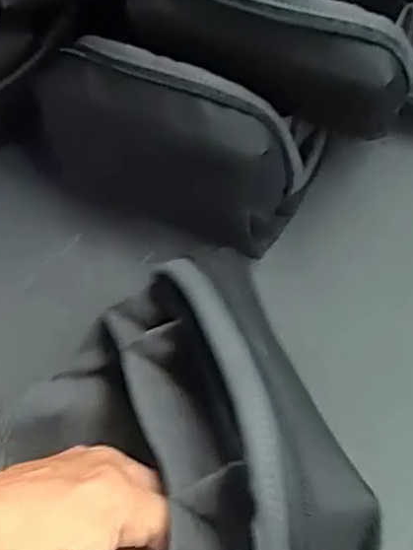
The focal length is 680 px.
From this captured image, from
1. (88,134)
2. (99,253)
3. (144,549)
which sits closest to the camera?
(144,549)

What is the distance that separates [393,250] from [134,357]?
9.48 inches

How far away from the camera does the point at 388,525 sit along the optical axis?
20.08 inches

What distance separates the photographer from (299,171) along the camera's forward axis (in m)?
0.418

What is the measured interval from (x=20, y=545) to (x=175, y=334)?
0.110 meters

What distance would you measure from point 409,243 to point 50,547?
12.89 inches

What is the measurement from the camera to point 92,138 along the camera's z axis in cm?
40.5

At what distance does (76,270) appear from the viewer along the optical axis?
1.567ft

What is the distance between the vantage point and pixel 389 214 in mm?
484

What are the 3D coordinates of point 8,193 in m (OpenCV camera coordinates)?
(-0.148, -0.063, 0.524)

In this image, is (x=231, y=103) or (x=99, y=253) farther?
(x=99, y=253)

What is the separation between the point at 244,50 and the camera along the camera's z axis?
35.2cm

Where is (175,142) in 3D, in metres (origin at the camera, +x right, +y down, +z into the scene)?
(-0.017, -0.073, 0.372)

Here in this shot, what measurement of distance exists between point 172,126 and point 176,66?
1.37 inches

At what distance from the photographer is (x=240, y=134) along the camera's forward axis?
0.359 m

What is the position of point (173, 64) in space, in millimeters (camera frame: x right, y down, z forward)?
(-19, -117, 369)

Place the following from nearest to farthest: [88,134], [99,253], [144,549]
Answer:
[144,549], [88,134], [99,253]

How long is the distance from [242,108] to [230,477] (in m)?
0.191

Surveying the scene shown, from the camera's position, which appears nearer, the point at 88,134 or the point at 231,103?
the point at 231,103

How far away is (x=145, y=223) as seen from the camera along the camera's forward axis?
46.0cm

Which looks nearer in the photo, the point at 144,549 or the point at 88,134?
the point at 144,549

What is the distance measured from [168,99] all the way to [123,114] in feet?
0.091

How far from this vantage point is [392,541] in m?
0.507
